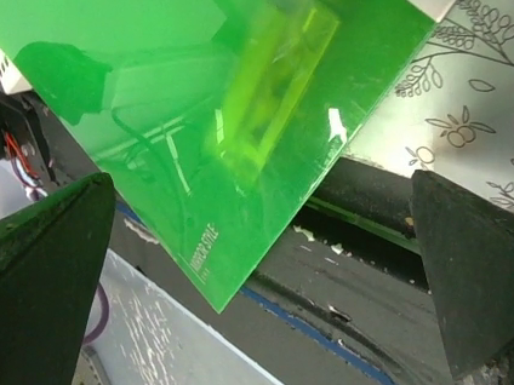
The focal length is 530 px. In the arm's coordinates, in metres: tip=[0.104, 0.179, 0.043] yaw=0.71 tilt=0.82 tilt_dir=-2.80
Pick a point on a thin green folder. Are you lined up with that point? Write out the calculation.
Thin green folder: pixel (200, 32)
Spot straight below the gripper: (312, 149)
Offset right in the picture ~ -0.055 m
Offset up in the picture ~ 0.021 m
Picture right, in the arm's axes = (cos(yaw), sin(yaw)) = (cos(0.71), sin(0.71)) = (0.758, 0.652)
Picture up, in the arm's axes = (-sin(yaw), cos(yaw)) = (-0.652, 0.758)
Move = offset right * picture right + offset up * picture up = -0.055 * (0.758, 0.652) + 0.021 * (-0.652, 0.758) = (-0.055, -0.020) m
Goal = tip + move = (0.104, 0.179) + (-0.055, -0.020) = (0.049, 0.159) m
Distance to move = sqrt((-0.055)**2 + (-0.020)**2) = 0.059 m
Lined up (within 0.02 m)? 0.059 >= 0.02, so no
